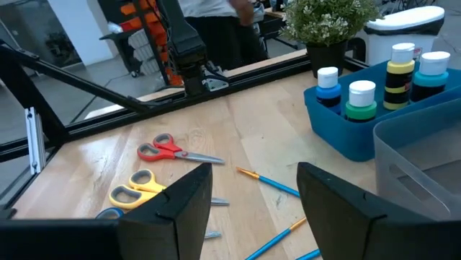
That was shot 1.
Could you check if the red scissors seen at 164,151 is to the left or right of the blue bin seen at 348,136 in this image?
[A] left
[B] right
[A]
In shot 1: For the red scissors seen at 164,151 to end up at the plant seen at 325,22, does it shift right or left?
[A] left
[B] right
[B]
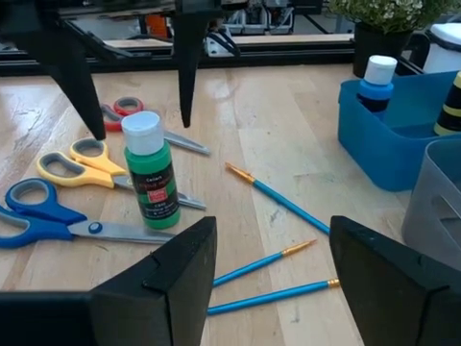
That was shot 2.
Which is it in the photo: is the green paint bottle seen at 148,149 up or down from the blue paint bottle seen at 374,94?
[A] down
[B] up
[A]
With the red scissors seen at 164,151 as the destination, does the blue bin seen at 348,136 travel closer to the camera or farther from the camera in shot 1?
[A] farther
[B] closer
[A]
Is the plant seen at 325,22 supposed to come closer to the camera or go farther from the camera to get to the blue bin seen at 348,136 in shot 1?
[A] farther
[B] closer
[B]
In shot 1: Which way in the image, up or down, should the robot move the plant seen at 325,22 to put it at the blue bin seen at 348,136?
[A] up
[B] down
[B]
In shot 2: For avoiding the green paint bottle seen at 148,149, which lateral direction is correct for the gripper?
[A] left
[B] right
[B]
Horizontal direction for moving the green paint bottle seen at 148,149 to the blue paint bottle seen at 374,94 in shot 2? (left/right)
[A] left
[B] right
[B]
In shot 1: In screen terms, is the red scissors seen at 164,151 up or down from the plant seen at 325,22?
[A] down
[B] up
[A]
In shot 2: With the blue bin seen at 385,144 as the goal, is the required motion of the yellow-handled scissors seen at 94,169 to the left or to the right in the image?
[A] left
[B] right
[B]
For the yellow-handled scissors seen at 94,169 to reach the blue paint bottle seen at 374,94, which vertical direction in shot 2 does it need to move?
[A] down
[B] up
[B]
